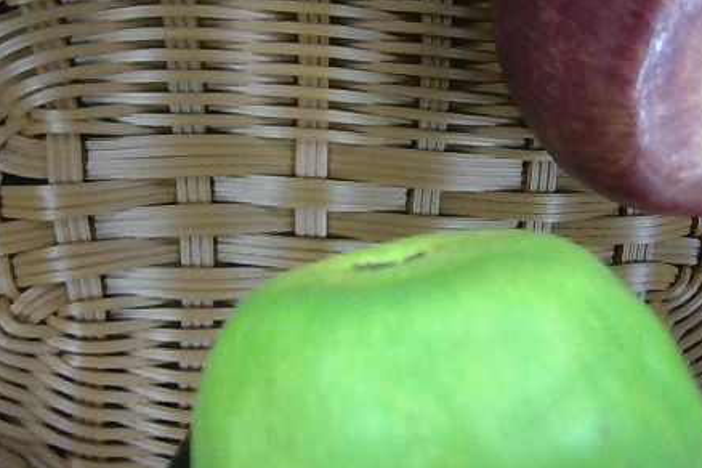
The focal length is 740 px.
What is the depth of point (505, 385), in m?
0.12
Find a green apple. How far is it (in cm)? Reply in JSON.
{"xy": [455, 382], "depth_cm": 11.7}
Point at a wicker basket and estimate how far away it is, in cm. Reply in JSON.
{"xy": [181, 61], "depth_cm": 19.2}
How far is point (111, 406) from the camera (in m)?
0.20
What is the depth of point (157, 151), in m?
0.19
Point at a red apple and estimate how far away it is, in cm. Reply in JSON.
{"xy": [691, 13], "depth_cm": 14.1}
